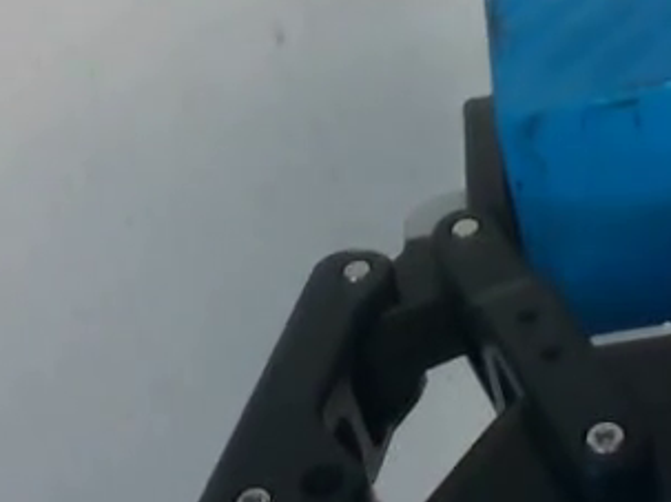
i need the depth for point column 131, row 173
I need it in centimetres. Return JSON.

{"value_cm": 44.8}

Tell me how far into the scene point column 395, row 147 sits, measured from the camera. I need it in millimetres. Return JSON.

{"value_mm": 435}

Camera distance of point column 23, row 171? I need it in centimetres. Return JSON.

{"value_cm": 45.1}

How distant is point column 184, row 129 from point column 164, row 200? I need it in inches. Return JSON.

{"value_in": 1.1}

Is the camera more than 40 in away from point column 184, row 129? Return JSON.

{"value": false}

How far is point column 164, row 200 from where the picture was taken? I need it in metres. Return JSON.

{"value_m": 0.452}

